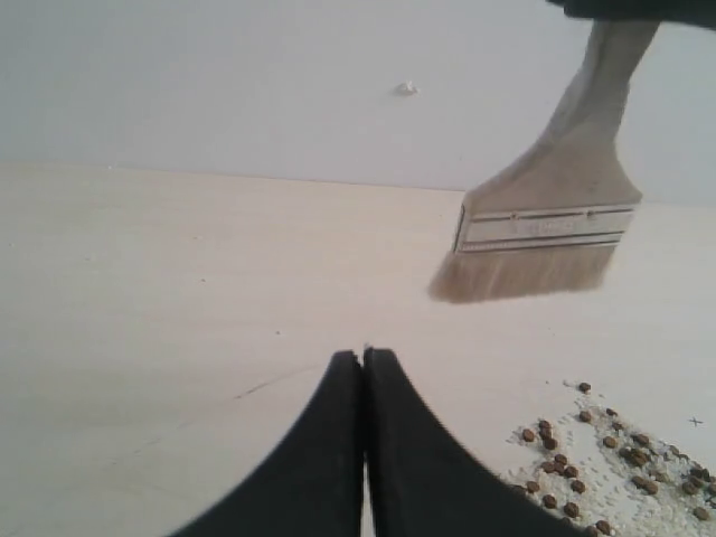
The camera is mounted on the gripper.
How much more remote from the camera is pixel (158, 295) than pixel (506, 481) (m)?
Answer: Roughly 0.118 m.
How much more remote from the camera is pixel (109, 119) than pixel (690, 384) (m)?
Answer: Roughly 0.189 m.
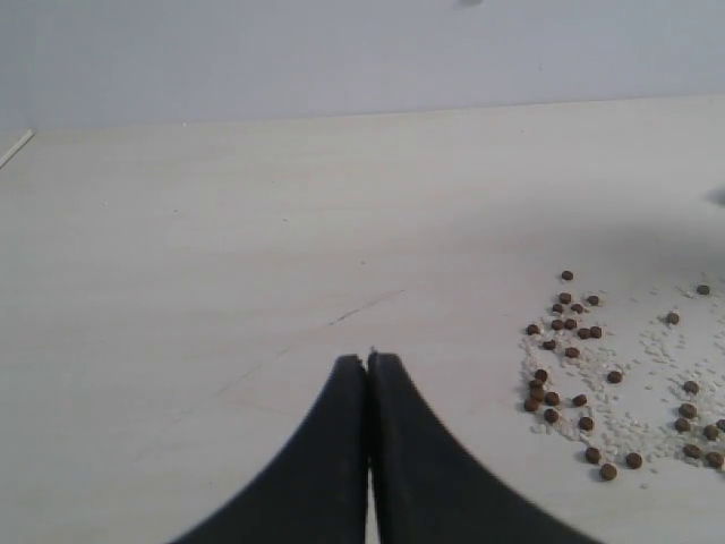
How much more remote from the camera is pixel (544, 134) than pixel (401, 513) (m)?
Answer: Roughly 0.543 m.
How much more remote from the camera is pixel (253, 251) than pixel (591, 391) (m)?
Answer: Roughly 0.130 m.
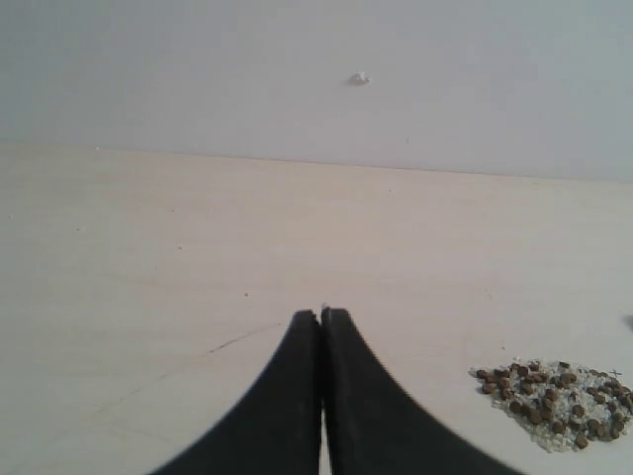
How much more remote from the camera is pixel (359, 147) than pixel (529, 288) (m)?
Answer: Roughly 0.203 m.
